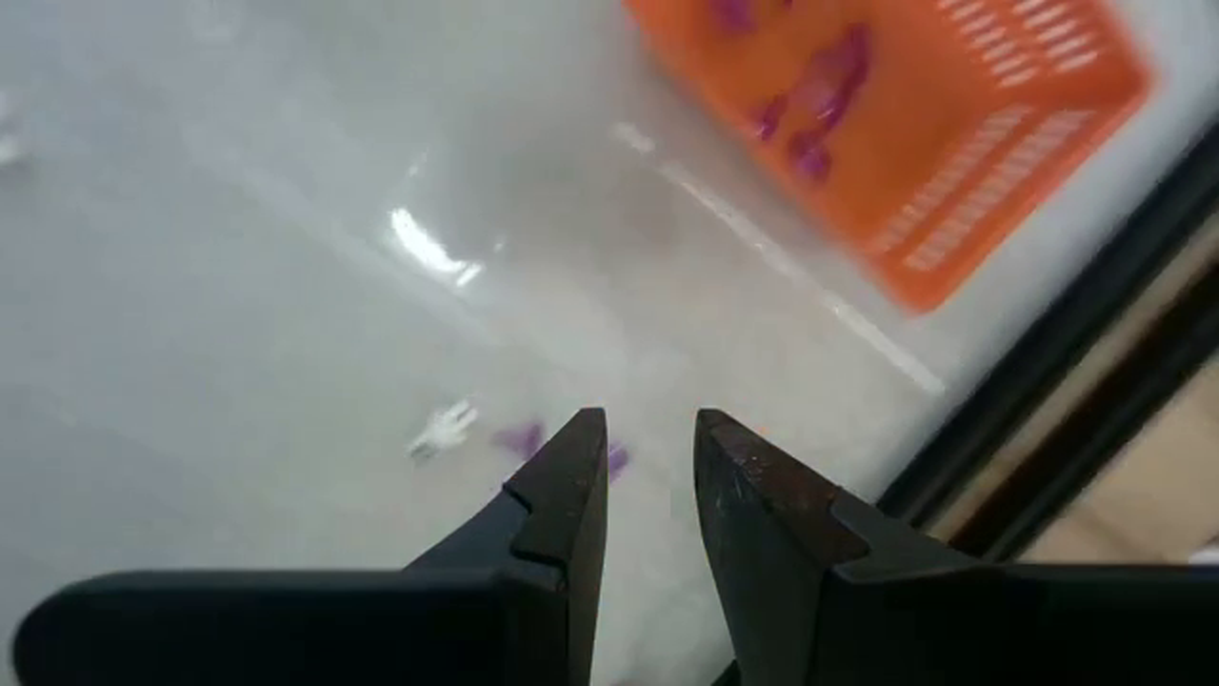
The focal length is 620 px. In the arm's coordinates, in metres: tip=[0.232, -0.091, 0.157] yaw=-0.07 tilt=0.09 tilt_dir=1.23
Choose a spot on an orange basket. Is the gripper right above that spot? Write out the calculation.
Orange basket: pixel (896, 115)
Spot straight below the gripper: (621, 283)
Gap right in the picture ≈ 0.113 m
Gap up in the picture ≈ 0.069 m
Picture right, in the arm's axes = (cos(yaw), sin(yaw)) = (cos(-0.07), sin(-0.07)) = (0.998, -0.070)
Picture up, in the arm's axes = (-sin(yaw), cos(yaw)) = (0.070, 0.998)
Move = gap right × picture right + gap up × picture up = 0.113 × (0.998, -0.070) + 0.069 × (0.070, 0.998) = (0.118, 0.061) m
New position = tip + move = (0.232, -0.091) + (0.118, 0.061) = (0.350, -0.030) m
Length of the move = √(0.118² + 0.061²) = 0.133 m
Lined up (within 0.02 m)? 0.133 ≥ 0.02, so no
